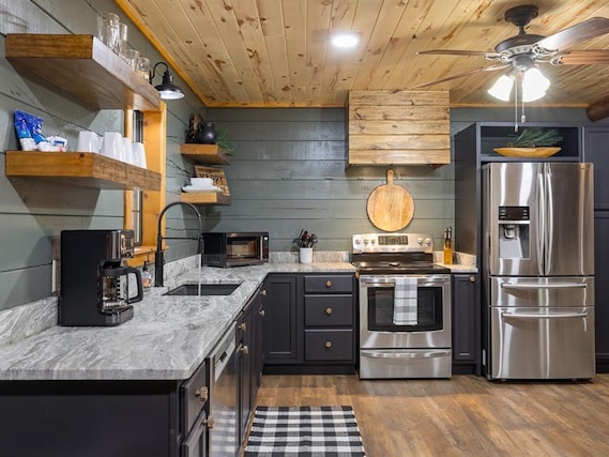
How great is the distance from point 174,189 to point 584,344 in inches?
133

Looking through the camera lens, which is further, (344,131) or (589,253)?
(344,131)

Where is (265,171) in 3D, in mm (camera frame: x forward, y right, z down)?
(4310, -369, -545)

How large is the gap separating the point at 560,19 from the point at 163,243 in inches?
107

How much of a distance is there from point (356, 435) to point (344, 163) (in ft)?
8.13

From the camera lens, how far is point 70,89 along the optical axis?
1.78m

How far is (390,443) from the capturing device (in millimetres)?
2514

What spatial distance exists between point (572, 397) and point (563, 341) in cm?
44

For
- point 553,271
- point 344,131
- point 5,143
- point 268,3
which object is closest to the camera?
point 5,143

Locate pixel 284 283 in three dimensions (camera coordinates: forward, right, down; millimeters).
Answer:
(3671, -165, 447)

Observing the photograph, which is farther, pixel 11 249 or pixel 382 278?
pixel 382 278

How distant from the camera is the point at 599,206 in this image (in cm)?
368

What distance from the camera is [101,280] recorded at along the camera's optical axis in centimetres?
169

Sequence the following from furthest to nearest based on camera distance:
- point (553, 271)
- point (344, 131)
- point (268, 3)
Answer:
point (344, 131) → point (553, 271) → point (268, 3)

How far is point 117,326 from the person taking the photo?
5.44 feet

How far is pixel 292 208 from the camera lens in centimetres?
431

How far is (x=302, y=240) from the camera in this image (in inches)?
163

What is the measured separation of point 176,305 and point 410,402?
190 centimetres

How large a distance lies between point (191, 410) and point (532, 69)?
250 centimetres

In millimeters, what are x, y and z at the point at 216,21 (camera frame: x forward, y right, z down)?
(2547, -496, -1169)

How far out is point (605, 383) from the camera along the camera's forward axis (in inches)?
136

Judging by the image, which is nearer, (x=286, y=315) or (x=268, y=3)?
(x=268, y=3)

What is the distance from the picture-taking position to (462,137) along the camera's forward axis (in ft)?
13.0
